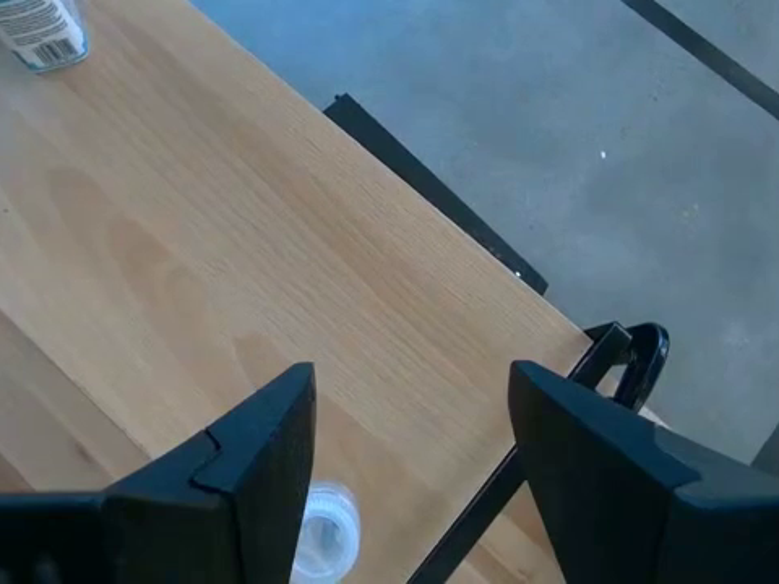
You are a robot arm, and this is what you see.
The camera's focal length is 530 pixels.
### Would shifting the white cap at column 330, row 532 a little to the right in the picture bring it closer to the bottle at column 38, row 25 there? Format: JSON
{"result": "no"}

### Which half of the picture would contain the bottle at column 38, row 25, right or left, after a flip that keeps the top and bottom edges where they are? Format: JSON
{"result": "right"}

